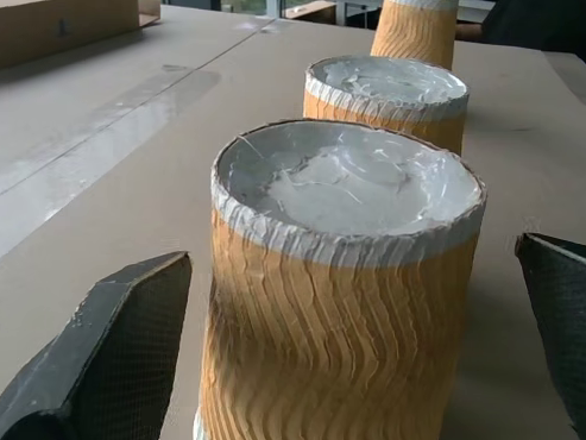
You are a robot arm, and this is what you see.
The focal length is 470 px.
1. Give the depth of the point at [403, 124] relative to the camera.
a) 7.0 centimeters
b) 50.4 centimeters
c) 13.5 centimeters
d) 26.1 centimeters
c)
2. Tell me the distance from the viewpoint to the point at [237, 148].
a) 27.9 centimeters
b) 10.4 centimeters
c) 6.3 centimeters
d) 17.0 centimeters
b)
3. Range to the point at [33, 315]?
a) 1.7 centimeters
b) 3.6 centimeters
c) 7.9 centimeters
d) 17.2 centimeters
d)
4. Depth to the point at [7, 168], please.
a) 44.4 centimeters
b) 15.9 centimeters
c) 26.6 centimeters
c)
